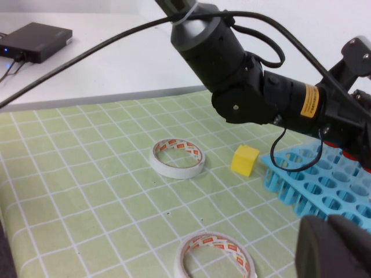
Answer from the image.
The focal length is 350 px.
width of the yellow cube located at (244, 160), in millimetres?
36 millimetres
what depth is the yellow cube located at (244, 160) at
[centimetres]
Depth: 58.8 centimetres.
